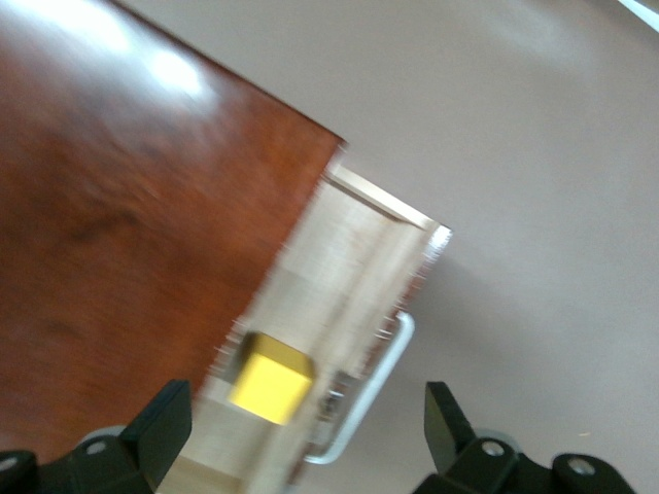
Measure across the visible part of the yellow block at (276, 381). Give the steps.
Physical size ≈ 5.6 cm
Edges: (244, 366), (304, 395)
Size in pixels = √((304 − 244)² + (395 − 366)²) = 67 px
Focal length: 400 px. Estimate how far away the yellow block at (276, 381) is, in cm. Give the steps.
Distance from the camera = focal length × physical size ÷ size in pixels = 400 × 5.6 ÷ 67 = 33.4 cm
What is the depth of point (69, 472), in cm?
10.2
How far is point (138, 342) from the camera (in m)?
0.274
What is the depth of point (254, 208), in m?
0.267
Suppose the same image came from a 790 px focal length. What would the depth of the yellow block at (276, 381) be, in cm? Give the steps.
Distance from the camera = focal length × physical size ÷ size in pixels = 790 × 5.6 ÷ 67 = 66.0 cm
